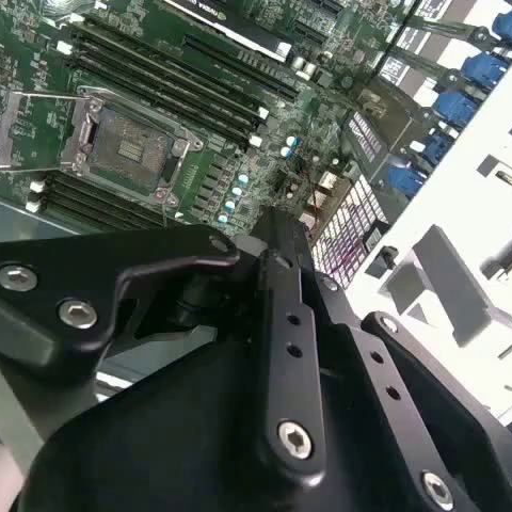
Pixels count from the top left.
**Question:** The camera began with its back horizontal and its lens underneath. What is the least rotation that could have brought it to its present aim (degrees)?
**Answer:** 33 deg.

